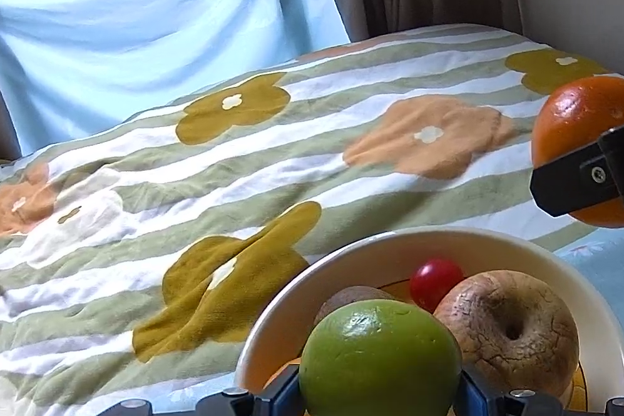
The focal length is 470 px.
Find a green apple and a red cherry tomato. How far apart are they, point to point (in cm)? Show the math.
Green apple: at (378, 364), depth ≈ 12.2 cm
Red cherry tomato: at (437, 276), depth ≈ 26.7 cm
Difference in the image plane ≈ 3.9 cm
Depth difference = 26.7 − 12.2 = 14.5 cm
Straight-line distance = √(difference in the image plane² + depth difference²) = √(3.9² + 14.5²) = 15.0 cm
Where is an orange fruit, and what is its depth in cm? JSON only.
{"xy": [587, 107], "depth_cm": 14.2}
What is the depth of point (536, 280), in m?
0.207
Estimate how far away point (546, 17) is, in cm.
116.2
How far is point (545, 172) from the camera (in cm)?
14.0
